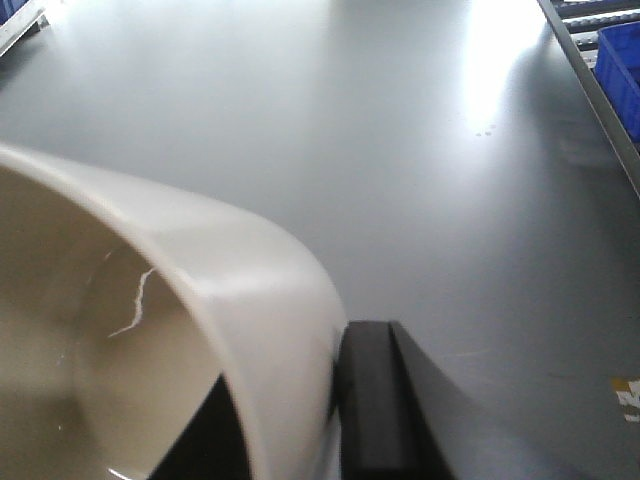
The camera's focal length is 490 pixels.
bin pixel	(621,78)
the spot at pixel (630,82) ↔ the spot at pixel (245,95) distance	142.0 cm.
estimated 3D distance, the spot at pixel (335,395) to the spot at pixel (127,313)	8.3 cm.
